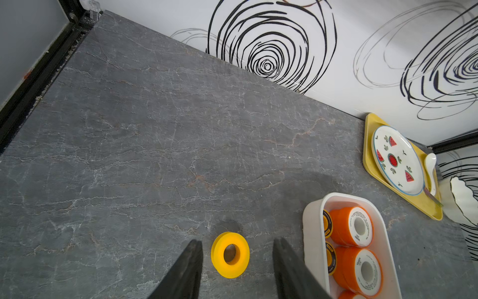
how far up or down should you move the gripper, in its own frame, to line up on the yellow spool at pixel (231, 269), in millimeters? Down 172 mm.
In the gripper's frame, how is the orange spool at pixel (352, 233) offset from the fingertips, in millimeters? Right 221 mm, down 187 mm, forward 156 mm.
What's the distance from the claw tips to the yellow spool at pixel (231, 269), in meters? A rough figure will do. Approximately 0.19 m.
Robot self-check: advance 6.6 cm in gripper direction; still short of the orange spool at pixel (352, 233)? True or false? True.
